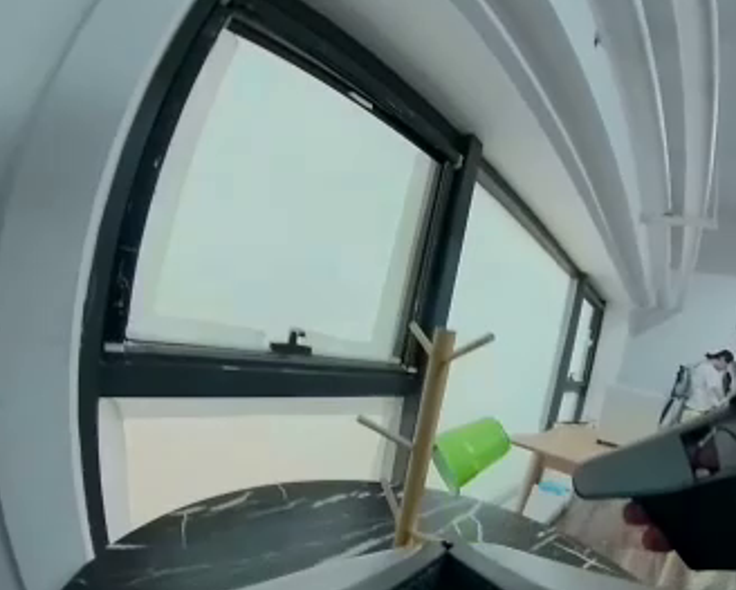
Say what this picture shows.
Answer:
It shows a tilted green cup at a wooden mug tree on a dark marble-patterned table beside large windows.
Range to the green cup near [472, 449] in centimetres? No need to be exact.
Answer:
Approx. 30 cm.
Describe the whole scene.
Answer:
A wooden mug tree stands on a dark table with white marble-like veins, with a bright green cup tilted beside its post. Behind it are large windows with dark frames, and white pipes run along the ceiling. Further back on the right are a light wooden table and a person in a white top, with part of a gripper in the foreground.
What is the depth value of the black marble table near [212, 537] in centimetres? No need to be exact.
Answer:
Approx. 40 cm.
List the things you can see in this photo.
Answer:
In view are a wooden mug tree, a green cup, a dark marble-patterned table, a light wooden table, large dark-framed windows, ceiling pipes, a person in the background and parts of a gripper.
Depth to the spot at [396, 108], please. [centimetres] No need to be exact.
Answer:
Approx. 97 cm.
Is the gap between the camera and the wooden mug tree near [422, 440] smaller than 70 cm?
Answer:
Yep.
